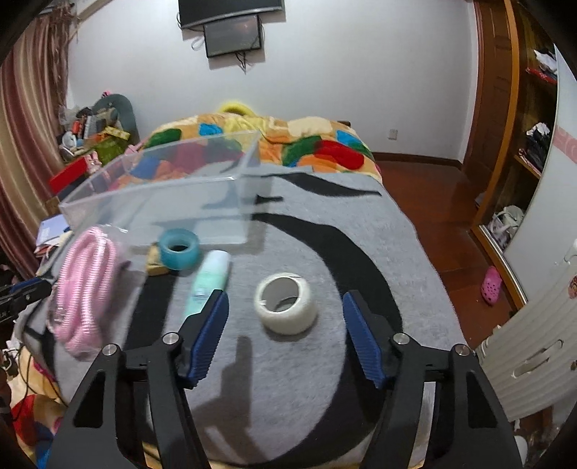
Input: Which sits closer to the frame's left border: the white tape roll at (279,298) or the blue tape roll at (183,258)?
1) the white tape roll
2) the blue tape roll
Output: 2)
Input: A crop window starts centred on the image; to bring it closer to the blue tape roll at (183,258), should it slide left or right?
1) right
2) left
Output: 2)
